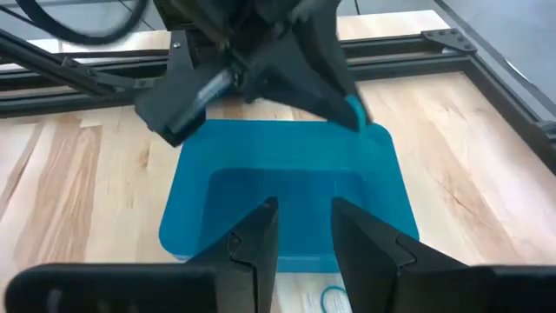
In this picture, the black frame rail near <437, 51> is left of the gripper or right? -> Right.
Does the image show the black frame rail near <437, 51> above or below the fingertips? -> Above.
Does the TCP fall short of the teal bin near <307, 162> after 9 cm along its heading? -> Yes.
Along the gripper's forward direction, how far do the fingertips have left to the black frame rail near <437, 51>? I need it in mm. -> ~365 mm.
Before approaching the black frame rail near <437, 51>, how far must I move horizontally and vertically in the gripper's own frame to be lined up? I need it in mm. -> 231 mm right, 58 mm up.
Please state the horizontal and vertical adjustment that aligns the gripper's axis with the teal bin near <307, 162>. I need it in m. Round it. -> 0.02 m right, 0.05 m down.
